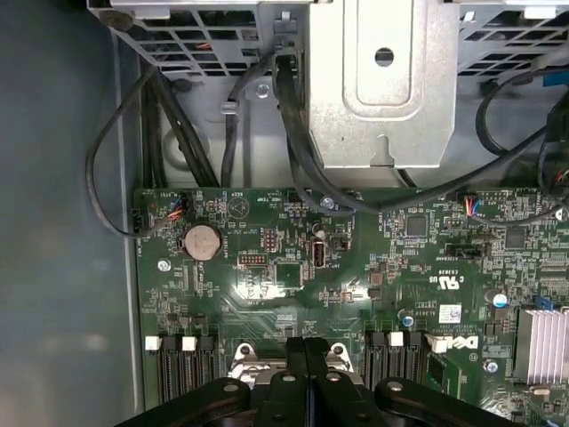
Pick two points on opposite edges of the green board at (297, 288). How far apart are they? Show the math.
Real size ≈ 22.6 cm
Edges: (138, 272), (516, 312)
Size in the image = √((516 − 138)² + (312 − 272)²) = 380 px
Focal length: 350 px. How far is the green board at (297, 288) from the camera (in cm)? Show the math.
Distance = focal length × real size / size in the image = 350 × 22.6 / 380 = 20.8 cm
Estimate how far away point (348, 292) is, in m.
0.21
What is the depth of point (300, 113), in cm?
12.8
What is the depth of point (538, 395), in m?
0.21
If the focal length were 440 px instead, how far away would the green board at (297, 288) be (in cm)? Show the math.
Distance = focal length × real size / size in the image = 440 × 22.6 / 380 = 26.2 cm
